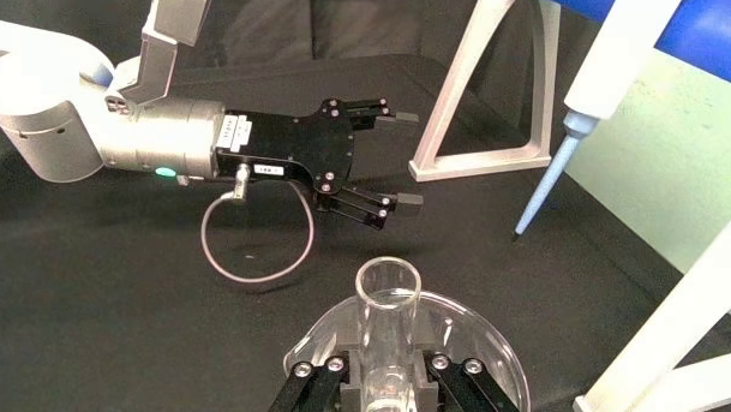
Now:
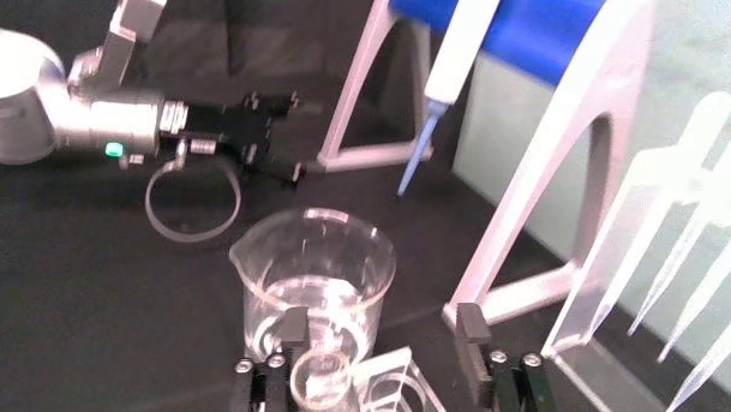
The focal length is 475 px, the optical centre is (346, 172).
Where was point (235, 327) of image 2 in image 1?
hidden
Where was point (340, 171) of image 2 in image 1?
[436, 182]
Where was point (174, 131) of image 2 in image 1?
[235, 149]
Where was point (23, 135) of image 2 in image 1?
[64, 153]
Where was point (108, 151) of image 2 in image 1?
[160, 172]
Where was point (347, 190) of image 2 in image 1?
[445, 209]
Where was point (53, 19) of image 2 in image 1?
[129, 4]
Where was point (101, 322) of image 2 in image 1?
[145, 383]
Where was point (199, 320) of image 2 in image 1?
[258, 390]
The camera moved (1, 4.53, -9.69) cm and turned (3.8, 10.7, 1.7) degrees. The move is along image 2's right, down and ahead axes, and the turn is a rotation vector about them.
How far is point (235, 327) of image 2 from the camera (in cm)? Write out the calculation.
In image 1: hidden, so can't triangulate
Estimated depth ≈ 37.5 cm
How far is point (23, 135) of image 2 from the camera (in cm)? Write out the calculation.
In image 1: (64, 153)
Lens distortion: small
With the camera's turn undone = (64, 153) rotated by (-3.8, -10.7, -1.7) degrees = (-73, 195)
Disparity in x = -73 - 23 = -96 px
Pixels from centre = -73 - 346 = -419 px
Depth = (focal length * move right - pixels from centre * move ahead) / disparity = (475 * 1 - (-419) * (-9.69)) / (-96) = (475 - 4060.11) / (-96) = -3585.11 / (-96) = 37.3 cm
